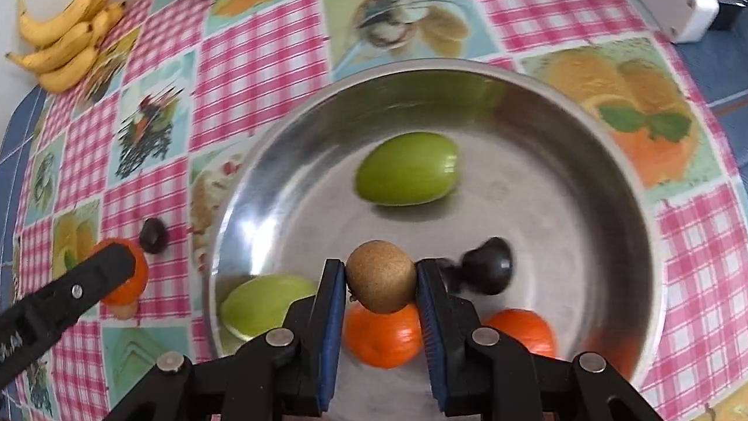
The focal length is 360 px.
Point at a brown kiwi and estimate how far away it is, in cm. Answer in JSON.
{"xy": [379, 271], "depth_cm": 11.1}
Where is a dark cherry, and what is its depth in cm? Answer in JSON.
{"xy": [153, 236], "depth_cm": 21.6}
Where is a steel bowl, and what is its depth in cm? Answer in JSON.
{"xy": [545, 181], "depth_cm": 17.9}
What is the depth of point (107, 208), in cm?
26.5
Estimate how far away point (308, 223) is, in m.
0.21
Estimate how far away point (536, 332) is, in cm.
13.0
